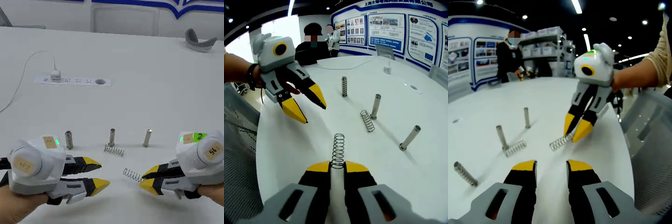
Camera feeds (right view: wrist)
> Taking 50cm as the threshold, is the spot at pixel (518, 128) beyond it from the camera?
no
